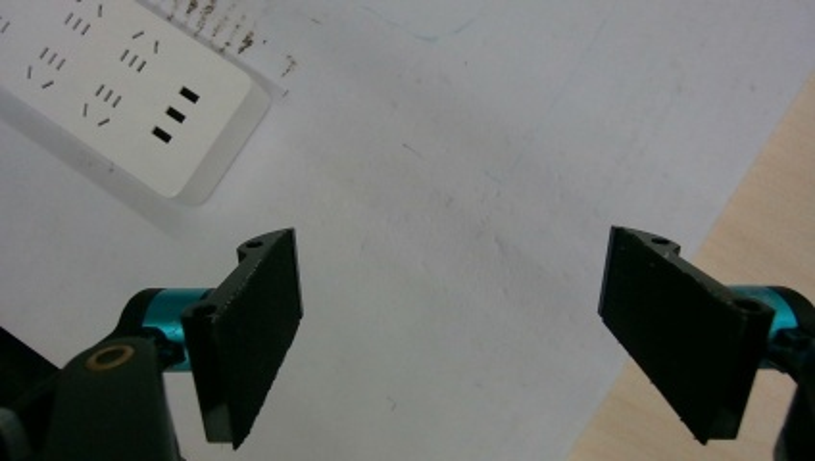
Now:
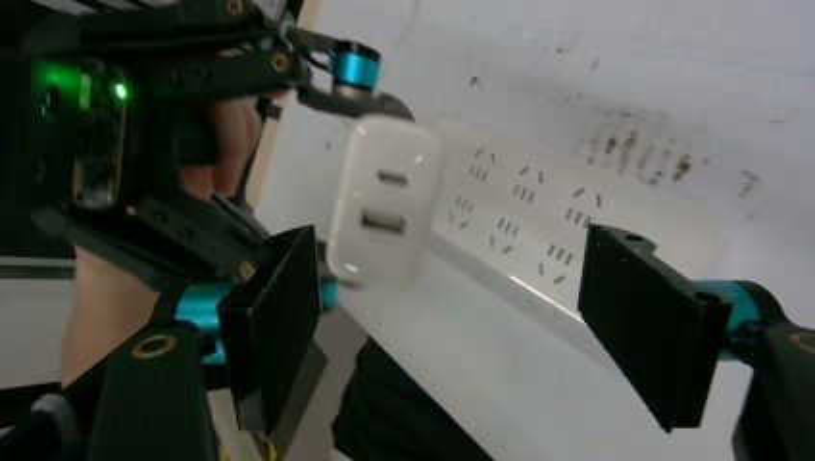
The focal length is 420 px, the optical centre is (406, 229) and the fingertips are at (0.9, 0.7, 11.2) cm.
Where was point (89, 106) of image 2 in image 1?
out of view
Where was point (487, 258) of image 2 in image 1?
[20, 91]
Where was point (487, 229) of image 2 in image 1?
[25, 58]
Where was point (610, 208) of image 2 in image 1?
[165, 55]
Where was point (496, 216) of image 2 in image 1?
[40, 44]
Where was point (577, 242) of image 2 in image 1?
[127, 86]
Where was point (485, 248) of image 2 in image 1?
[19, 80]
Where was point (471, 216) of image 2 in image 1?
[5, 38]
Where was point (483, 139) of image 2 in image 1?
out of view
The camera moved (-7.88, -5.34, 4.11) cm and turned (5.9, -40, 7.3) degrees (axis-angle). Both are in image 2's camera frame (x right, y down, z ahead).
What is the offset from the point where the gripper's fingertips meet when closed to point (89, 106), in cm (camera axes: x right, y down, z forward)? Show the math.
Match in image 1: out of view, so can't triangulate
Depth by eye: about 13.1 cm
Right of the camera = (x - centre x) * depth / focal length = (89 - 406) * 13.1 / 420 = -9.9 cm
Down from the camera = (y - centre y) * depth / focal length = (106 - 229) * 13.1 / 420 = -3.8 cm
Offset = (right, down, depth) - fingertips = (-9.9, -3.8, 13.1) - (0.9, 0.7, 11.2) = (-10.8, -4.5, 1.9) cm
Is that point where the fingertips would close? no
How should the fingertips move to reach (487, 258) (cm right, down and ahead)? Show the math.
Match in image 1: (20, 91)
Lens distortion: small
Corrected for the turn = (20, 91) rotated by (-5.9, 40, -7.3) degrees = (382, 189)
Disparity in x = 382 - 487 = -105 px
Pixels from centre = 382 - 406 = -24 px
Depth = (focal length * move right - pixels from centre * move ahead) / disparity = (420 * (-7.88) - (-24) * 4.11) / (-105) = (-3309.6 - (-98.64)) / (-105) = -3210.96 / (-105) = 30.6 cm
Right of the camera = (x - centre x) * depth / focal length = (487 - 406) * 30.6 / 420 = 5.9 cm
Down from the camera = (y - centre y) * depth / focal length = (258 - 229) * 30.6 / 420 = 2.1 cm
Offset = (right, down, depth) - fingertips = (5.9, 2.1, 30.6) - (0.9, 0.7, 11.2) = (5.0, 1.4, 19.4) cm
Is that point where the fingertips would close? no
